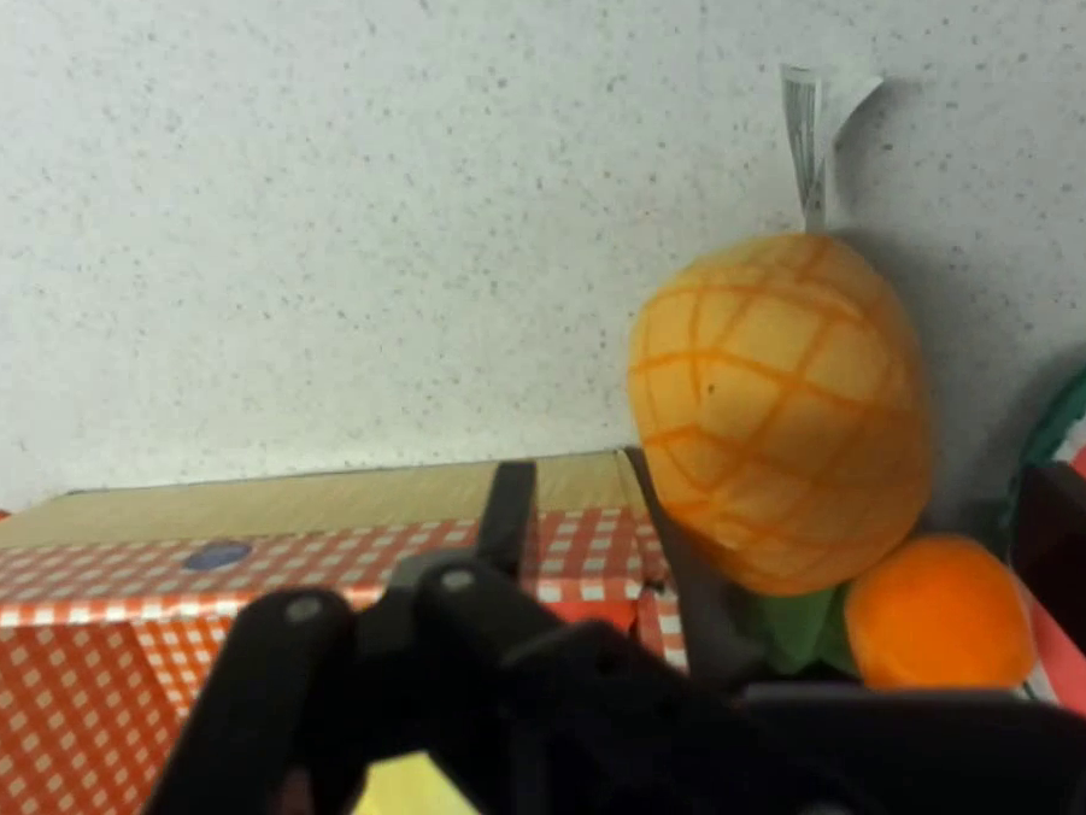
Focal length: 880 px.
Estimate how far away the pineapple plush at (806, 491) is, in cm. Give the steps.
True size ≈ 6.5 cm
Opposite edges: (692, 538), (932, 441)
Size in pixels = sqrt((932 - 692)^2 + (538 - 441)^2) = 259 px
Depth = focal length * true size / size in pixels = 880 * 6.5 / 259 = 22.1 cm
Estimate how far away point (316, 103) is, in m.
0.27
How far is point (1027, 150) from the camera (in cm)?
24.7
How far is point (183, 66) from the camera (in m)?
0.27
